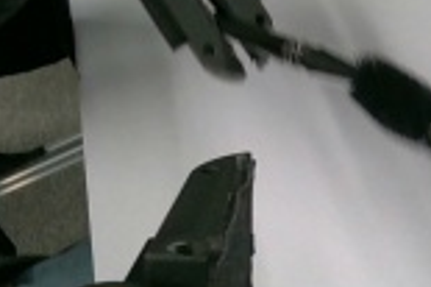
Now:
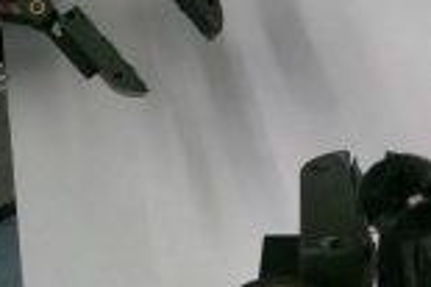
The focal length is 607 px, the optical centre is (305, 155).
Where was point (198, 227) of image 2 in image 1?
[279, 195]
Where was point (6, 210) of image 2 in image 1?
[79, 246]
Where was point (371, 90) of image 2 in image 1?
out of view
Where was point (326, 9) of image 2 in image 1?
out of view
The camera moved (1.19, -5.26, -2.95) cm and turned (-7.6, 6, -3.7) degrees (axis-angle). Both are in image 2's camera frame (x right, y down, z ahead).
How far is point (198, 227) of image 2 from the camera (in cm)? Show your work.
In image 1: (279, 195)
Lens distortion: small
Corrected for the turn = (279, 195) rotated by (7.6, -6, 3.7) degrees = (215, 110)
Parallax in y = 110 − 227 = -117 px
Pixels from centre = 110 − 155 = -45 px
Depth = (focal length × move down − pixels from centre × move ahead) / parallax = (607 × (-5.26) − (-45) × (-2.95)) / (-117) = (-3192.82 − 132.75) / (-117) = -3325.57 / (-117) = 28.4 cm
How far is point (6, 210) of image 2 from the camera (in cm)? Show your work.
In image 1: (79, 246)
Lens distortion: small
Corrected for the turn = (79, 246) rotated by (7.6, -6, 3.7) degrees = (3, 150)
Parallax in y = 150 − 210 = -60 px
Pixels from centre = 150 − 155 = -5 px
Depth = (focal length × move down − pixels from centre × move ahead) / parallax = (607 × (-5.26) − (-5) × (-2.95)) / (-60) = (-3192.82 − 14.75) / (-60) = -3207.57 / (-60) = 53.5 cm
